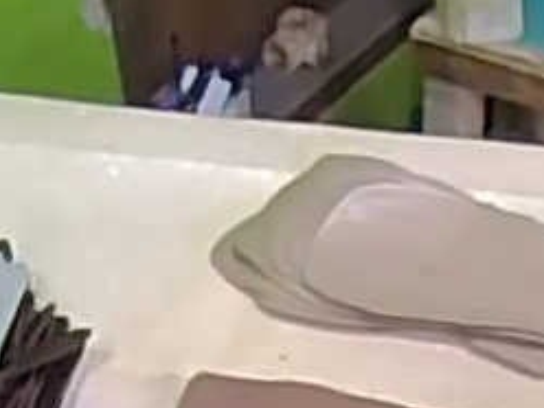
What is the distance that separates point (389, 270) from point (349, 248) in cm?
2.7

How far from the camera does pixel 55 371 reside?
0.797 m

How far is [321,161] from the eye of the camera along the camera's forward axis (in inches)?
38.52

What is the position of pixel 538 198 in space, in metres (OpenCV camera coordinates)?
(0.171, -0.004, 0.953)

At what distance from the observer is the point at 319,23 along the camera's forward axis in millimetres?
1827

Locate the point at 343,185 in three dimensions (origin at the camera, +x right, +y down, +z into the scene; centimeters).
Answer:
(4.5, -1.2, 93.6)

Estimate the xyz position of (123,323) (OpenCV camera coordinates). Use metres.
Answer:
(-0.090, 0.073, 0.909)

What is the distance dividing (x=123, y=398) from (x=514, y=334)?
0.757 feet

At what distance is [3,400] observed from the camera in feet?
2.532

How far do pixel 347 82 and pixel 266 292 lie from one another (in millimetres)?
949

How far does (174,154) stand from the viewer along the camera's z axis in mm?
1010

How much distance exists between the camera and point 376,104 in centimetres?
187.3

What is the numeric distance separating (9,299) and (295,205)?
0.740 ft

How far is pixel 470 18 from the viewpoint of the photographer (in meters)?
1.285

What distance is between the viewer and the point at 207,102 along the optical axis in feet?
5.483

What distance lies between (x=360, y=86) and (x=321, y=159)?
2.885 ft

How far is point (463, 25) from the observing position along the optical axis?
1.290 m
